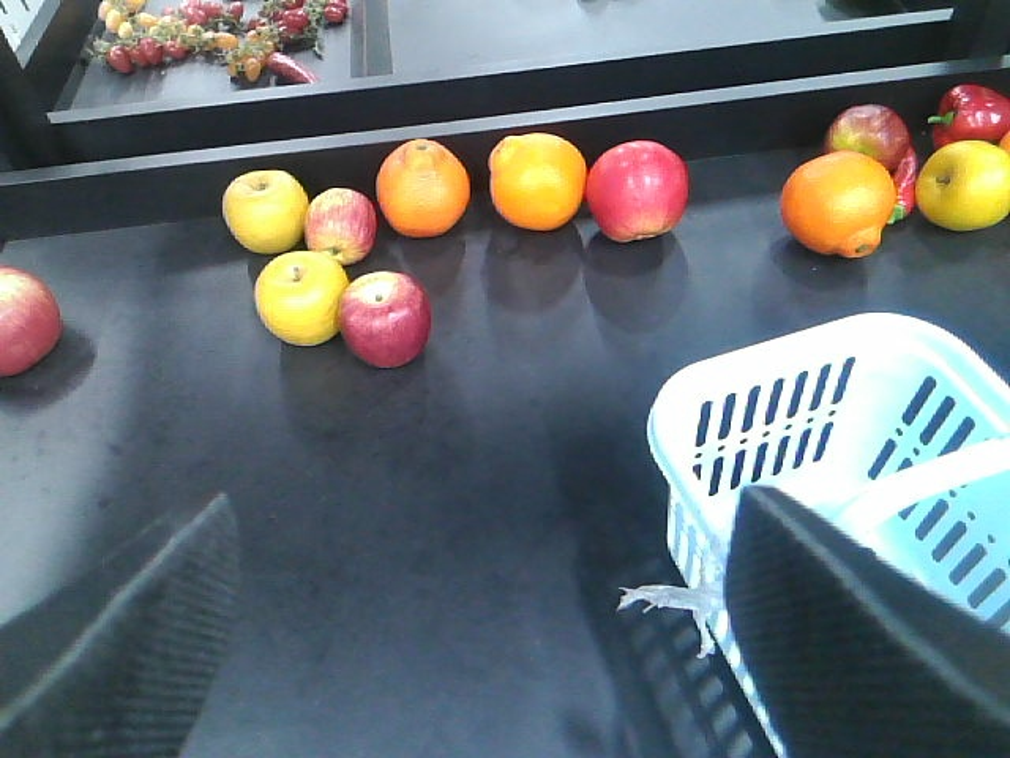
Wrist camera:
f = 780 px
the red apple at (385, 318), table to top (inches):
2.6
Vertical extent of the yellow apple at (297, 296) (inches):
2.6
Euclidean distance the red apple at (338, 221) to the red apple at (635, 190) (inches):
10.6
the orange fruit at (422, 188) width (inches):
3.5
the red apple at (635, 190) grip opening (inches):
3.6
